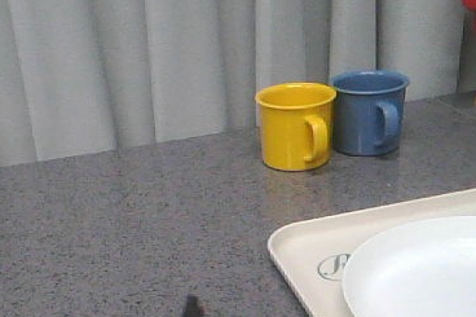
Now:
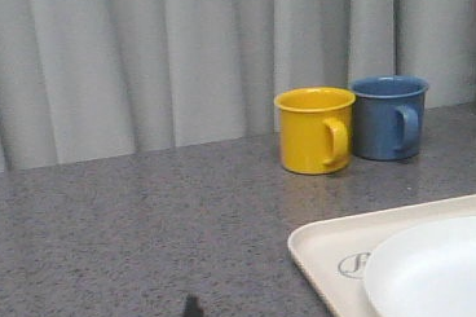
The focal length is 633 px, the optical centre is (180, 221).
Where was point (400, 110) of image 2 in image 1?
[380, 106]
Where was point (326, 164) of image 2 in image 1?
[306, 161]
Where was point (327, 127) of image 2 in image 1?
[308, 124]
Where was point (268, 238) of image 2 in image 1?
[248, 239]
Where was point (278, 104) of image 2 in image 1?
[259, 100]
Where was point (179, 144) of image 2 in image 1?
[159, 140]
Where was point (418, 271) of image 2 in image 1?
[396, 273]
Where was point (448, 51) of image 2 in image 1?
[428, 43]
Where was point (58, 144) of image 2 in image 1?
[37, 141]
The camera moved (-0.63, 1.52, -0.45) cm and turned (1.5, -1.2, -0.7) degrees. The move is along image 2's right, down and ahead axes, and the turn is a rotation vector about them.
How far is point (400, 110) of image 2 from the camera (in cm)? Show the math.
Match in image 1: (380, 106)
Lens distortion: small
With the camera's turn undone = (380, 106) rotated by (-1.5, 1.2, 0.7) degrees = (395, 125)
Shift in y = 125 - 110 = 15 px
Pixels from centre = 125 - 221 = -96 px
Depth = (focal length * move down - pixels from centre * move ahead) / shift = (633 * 1.52 - (-96) * (-0.45)) / 15 = (962.16 - 43.2) / 15 = 918.96 / 15 = 61.3 cm
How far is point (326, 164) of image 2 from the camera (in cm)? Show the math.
Match in image 1: (306, 161)
Lens distortion: small
With the camera's turn undone = (306, 161) rotated by (-1.5, 1.2, 0.7) degrees = (320, 179)
Shift in y = 179 - 164 = 15 px
Pixels from centre = 179 - 221 = -42 px
Depth = (focal length * move down - pixels from centre * move ahead) / shift = (633 * 1.52 - (-42) * (-0.45)) / 15 = (962.16 - 18.9) / 15 = 943.26 / 15 = 62.9 cm
